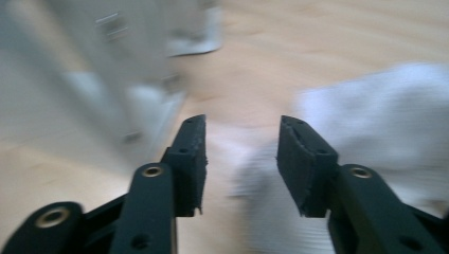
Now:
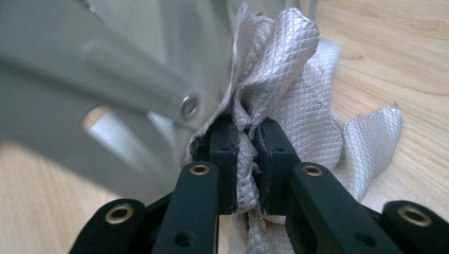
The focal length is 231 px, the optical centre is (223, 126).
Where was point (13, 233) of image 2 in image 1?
out of view
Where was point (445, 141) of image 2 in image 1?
[326, 81]
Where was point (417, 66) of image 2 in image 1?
[305, 33]
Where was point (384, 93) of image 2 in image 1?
[283, 54]
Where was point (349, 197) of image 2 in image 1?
on the gripper
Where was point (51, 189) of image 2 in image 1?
out of view
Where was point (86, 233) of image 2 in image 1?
on the gripper
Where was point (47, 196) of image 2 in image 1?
out of view
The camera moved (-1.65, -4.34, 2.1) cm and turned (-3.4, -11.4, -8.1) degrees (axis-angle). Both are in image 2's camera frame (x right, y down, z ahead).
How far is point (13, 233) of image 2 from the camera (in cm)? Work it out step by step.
In image 1: out of view, so can't triangulate
Estimated depth ≈ 16.7 cm
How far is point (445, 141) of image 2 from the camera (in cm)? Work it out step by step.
In image 1: (326, 81)
Lens distortion: small
Corrected for the turn = (326, 81) rotated by (3.4, 11.4, 8.1) degrees = (397, 81)
Shift in y = 81 − 141 = -60 px
Pixels from centre = 81 − 126 = -45 px
Depth = (focal length × move down − pixels from centre × move ahead) ÷ shift = (231 × (-4.34) − (-45) × 2.1) ÷ (-60) = (-1002.54 − (-94.5)) ÷ (-60) = -908.04 ÷ (-60) = 15.1 cm
